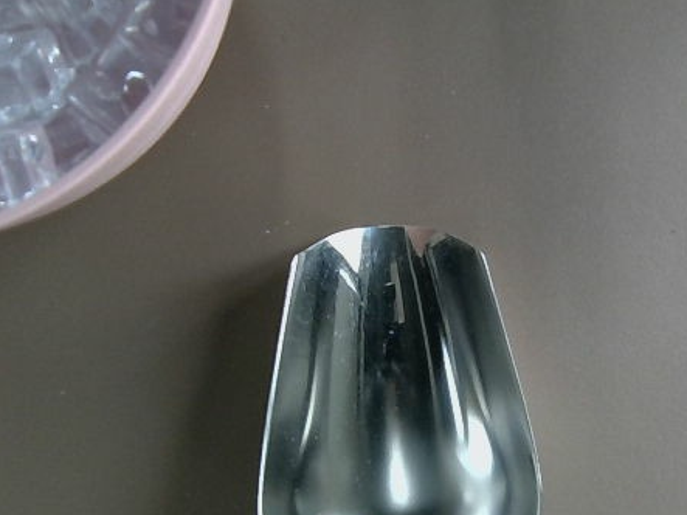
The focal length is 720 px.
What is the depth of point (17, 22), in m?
0.214
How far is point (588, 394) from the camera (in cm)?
29.5
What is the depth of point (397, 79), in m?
0.279
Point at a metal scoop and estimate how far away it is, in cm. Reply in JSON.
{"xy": [399, 503], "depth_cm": 26.5}
